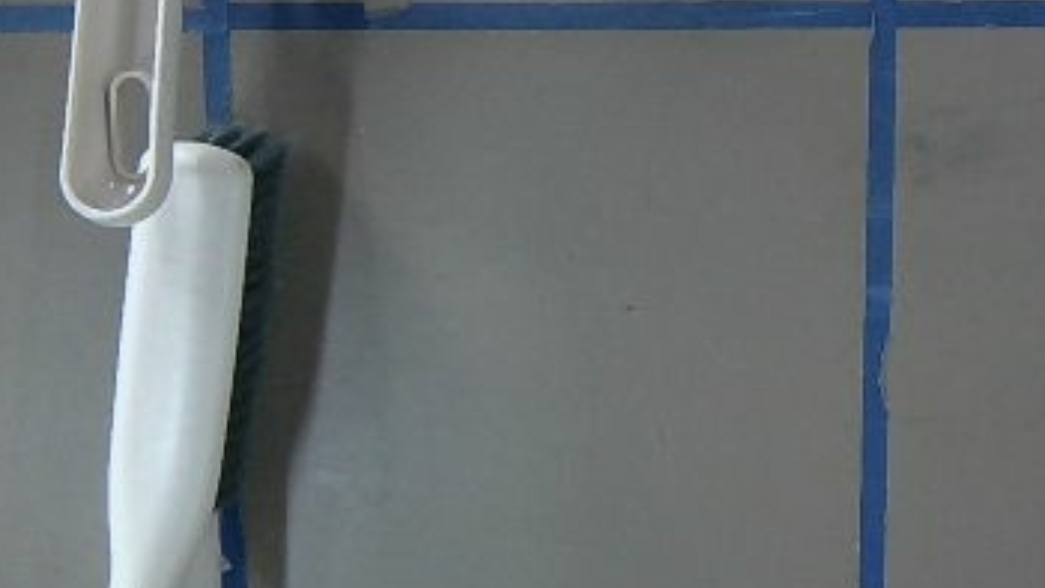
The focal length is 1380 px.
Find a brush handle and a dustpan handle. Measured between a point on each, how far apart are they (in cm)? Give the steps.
Brush handle: pixel (192, 249), depth ~ 46.3 cm
Dustpan handle: pixel (123, 52), depth ~ 43.3 cm
Offset in the image plane ~ 6.4 cm
Depth offset = 46.3 - 43.3 = 3.0 cm
Total distance = sqrt(offset in the image plane**2 + depth offset**2) = sqrt(6.4**2 + 3.0**2) = 7.1 cm
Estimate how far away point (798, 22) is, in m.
0.503
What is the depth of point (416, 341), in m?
0.517
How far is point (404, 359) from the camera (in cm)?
51.8
